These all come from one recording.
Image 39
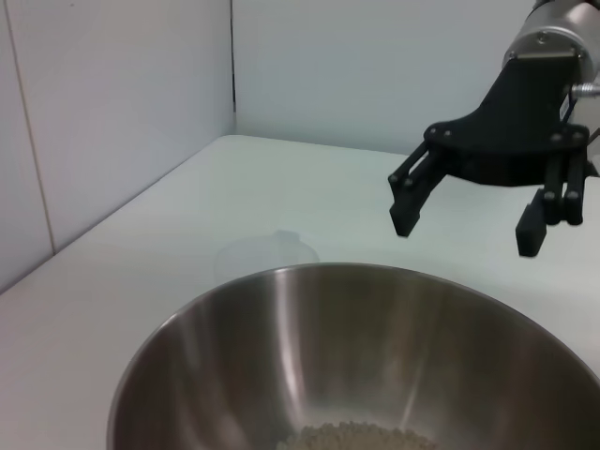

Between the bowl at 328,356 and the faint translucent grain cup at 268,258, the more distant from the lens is the faint translucent grain cup.
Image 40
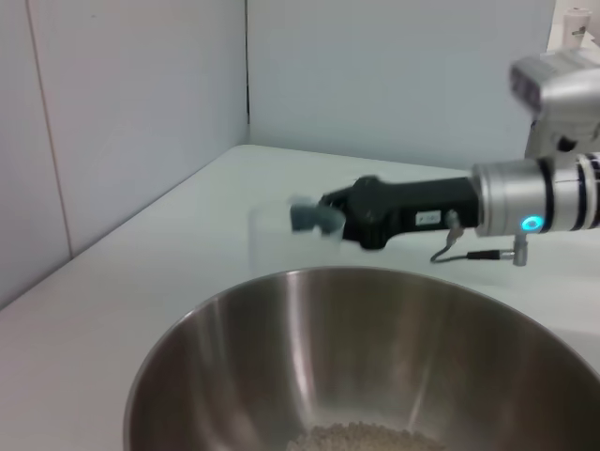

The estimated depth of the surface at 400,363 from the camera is 35.5 cm.
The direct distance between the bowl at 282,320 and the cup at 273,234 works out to 24.9 cm.
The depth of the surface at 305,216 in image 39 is 60.5 cm.
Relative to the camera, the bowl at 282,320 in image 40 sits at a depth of 34.9 cm.
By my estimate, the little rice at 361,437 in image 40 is 34.8 cm from the camera.
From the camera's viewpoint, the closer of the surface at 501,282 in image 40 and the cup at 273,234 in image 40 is the surface at 501,282 in image 40.
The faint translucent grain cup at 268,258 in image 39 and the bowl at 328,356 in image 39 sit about 19.0 cm from each other.
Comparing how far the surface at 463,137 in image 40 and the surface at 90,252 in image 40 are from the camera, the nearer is the surface at 90,252 in image 40.
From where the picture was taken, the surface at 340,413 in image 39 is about 35.2 cm away.
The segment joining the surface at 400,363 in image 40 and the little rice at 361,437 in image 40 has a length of 5.0 cm.
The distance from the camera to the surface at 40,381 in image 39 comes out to 38.6 cm.
